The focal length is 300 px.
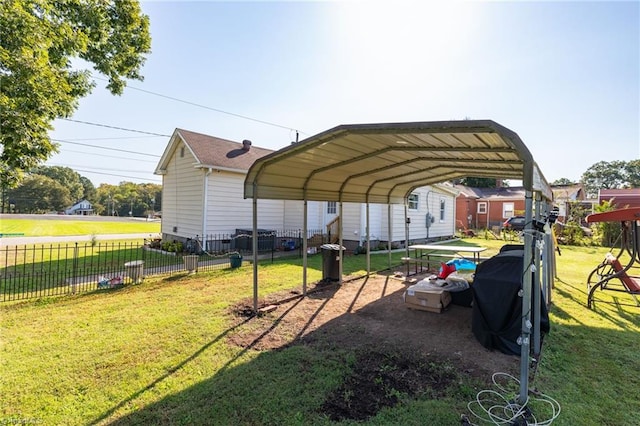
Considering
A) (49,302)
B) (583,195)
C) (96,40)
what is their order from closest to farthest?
(49,302), (96,40), (583,195)

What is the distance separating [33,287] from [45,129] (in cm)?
406

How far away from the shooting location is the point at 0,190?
19.4 ft

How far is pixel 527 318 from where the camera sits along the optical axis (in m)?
2.97

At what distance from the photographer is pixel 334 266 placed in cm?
809

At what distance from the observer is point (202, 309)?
5.85m

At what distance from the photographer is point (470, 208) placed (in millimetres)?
30062

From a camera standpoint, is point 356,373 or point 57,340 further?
point 57,340

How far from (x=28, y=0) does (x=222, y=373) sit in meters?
7.52

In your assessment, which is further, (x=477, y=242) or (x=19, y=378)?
(x=477, y=242)

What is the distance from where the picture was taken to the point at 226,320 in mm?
5328

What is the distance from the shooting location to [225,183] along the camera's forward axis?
526 inches

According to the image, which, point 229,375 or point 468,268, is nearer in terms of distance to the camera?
point 229,375

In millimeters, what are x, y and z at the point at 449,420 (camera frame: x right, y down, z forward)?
(1196, 1917, 2770)

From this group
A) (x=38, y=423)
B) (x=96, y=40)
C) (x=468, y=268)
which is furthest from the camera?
(x=96, y=40)

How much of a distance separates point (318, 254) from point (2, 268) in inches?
415

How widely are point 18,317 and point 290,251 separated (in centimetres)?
950

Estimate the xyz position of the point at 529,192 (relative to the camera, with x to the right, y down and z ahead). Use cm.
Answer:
(210, -21, 301)

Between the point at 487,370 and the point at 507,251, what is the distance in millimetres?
2675

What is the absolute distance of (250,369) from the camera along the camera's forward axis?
3.68 meters

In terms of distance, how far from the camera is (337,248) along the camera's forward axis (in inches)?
318

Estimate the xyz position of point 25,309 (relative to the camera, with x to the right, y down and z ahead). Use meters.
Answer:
(-5.54, 1.82, 5.64)

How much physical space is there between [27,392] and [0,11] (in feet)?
18.1
